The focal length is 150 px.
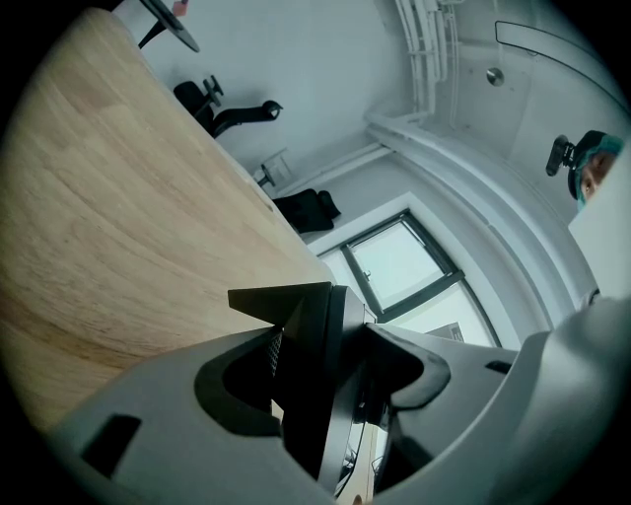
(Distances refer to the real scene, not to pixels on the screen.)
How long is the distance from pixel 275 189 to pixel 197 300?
2.026 metres

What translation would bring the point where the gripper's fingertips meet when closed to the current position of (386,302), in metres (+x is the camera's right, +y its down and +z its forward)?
(0.646, 0.435, 1.241)

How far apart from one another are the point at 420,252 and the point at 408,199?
1.983ft

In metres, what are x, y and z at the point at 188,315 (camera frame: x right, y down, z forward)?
(-0.111, 0.053, 0.097)

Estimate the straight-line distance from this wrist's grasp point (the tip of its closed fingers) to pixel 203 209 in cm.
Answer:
20.4

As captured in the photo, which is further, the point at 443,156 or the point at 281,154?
the point at 281,154

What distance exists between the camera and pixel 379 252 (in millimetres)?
1611

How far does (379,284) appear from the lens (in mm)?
1460

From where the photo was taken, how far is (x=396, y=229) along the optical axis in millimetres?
1639

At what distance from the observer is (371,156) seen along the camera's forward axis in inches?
62.97

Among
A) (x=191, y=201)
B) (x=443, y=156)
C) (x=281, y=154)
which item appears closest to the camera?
(x=191, y=201)

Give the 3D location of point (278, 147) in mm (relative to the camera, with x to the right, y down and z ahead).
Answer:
(-520, -1317, 1614)

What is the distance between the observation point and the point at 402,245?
153.2 centimetres

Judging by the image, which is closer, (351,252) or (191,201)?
(191,201)

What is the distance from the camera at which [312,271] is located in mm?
528

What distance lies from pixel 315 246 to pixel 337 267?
13.77 inches

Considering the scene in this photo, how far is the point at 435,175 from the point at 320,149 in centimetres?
144.2

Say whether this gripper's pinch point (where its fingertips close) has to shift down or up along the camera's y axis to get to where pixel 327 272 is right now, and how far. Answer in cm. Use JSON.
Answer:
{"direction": "down", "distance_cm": 6.0}

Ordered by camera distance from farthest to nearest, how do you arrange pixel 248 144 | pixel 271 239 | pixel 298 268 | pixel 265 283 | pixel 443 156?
1. pixel 248 144
2. pixel 443 156
3. pixel 298 268
4. pixel 271 239
5. pixel 265 283

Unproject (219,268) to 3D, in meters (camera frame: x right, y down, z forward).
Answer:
(-0.117, 0.019, 0.154)

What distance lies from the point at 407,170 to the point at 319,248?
1460 mm

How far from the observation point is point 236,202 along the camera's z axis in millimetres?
254

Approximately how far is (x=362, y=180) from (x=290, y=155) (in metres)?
0.990

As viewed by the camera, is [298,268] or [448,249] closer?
[298,268]

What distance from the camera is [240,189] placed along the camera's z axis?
0.952ft

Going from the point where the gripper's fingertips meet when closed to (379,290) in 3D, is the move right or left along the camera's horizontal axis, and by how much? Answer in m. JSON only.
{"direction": "right", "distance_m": 0.591}

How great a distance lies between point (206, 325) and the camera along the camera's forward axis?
108 millimetres
